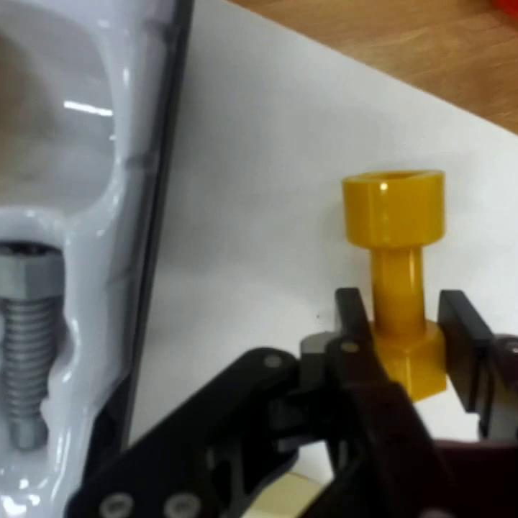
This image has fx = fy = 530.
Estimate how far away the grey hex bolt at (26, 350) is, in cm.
13.4
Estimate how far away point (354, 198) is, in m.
0.157
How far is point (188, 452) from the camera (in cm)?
9.2
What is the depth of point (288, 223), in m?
0.179
